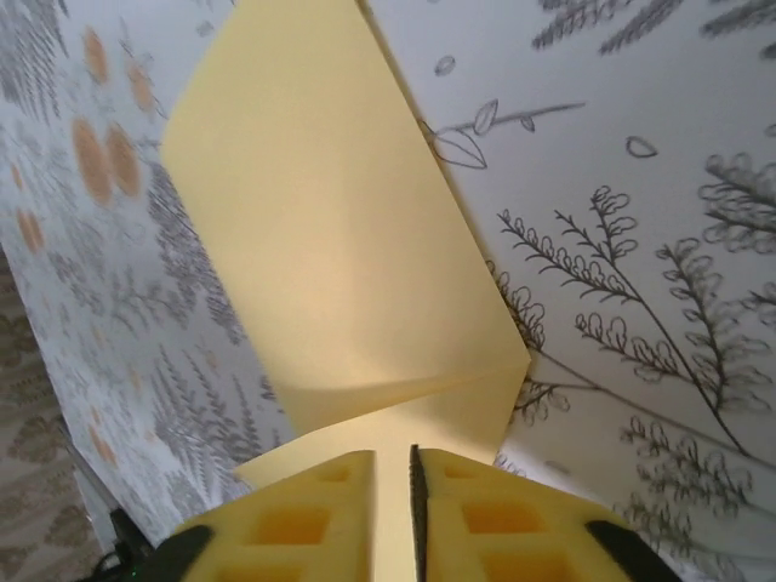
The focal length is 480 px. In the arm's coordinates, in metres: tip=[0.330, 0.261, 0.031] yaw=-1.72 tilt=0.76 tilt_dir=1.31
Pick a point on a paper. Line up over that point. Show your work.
Paper: pixel (341, 245)
Spot straight below the gripper: (451, 428)
Error right in the picture ≈ -0.033 m
Error up in the picture ≈ 0.038 m
Picture right, in the arm's axes = (cos(yaw), sin(yaw)) = (cos(-1.72), sin(-1.72)) = (-0.149, -0.989)
Picture up, in the arm's axes = (-sin(yaw), cos(yaw)) = (0.989, -0.149)
Move = error right · picture right + error up · picture up = -0.033 · (-0.149, -0.989) + 0.038 · (0.989, -0.149) = (0.042, 0.027) m
New position = tip + move = (0.330, 0.261) + (0.042, 0.027) = (0.372, 0.288) m
Length of the move = √(0.042² + 0.027²) = 0.050 m
Lined up before moving (within 0.02 m)? 0.050 ≥ 0.02, so no
